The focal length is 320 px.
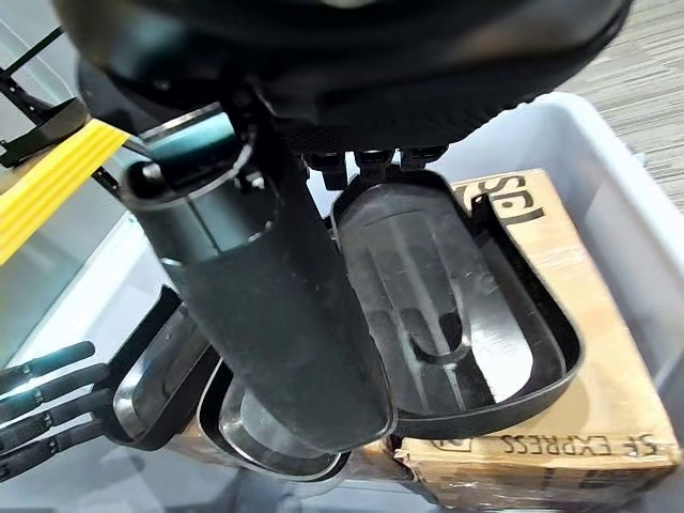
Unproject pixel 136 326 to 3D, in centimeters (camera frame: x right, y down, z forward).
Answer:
(-24.4, 7.1, 38.9)

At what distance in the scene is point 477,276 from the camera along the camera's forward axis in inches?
8.87

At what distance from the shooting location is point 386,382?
10.4 cm

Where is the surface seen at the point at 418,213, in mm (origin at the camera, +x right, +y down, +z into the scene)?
(70, -48, 287)

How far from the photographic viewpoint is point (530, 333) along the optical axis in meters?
0.191

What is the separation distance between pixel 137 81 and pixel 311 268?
4.3cm

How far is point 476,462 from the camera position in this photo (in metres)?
0.186

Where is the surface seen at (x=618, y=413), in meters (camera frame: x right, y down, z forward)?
(0.144, 0.076, 0.167)

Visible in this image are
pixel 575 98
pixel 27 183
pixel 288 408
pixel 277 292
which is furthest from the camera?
pixel 27 183

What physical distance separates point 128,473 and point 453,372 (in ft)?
1.193

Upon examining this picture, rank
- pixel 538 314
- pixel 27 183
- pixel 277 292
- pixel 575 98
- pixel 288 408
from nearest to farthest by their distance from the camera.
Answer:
pixel 277 292 < pixel 288 408 < pixel 538 314 < pixel 575 98 < pixel 27 183

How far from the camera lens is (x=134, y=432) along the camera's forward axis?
0.304 m

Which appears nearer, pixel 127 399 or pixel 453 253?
pixel 453 253

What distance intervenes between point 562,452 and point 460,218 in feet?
0.553

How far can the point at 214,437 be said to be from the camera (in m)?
0.254

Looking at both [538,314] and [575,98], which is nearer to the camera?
[538,314]

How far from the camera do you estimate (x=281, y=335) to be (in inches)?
2.82

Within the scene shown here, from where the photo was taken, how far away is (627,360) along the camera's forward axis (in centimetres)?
18.0

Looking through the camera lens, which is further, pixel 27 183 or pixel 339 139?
pixel 27 183

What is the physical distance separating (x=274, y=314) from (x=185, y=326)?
337mm

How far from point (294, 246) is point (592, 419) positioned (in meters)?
0.195

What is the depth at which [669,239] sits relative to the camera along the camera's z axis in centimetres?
17.1

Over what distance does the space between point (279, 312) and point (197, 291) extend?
0.66 inches
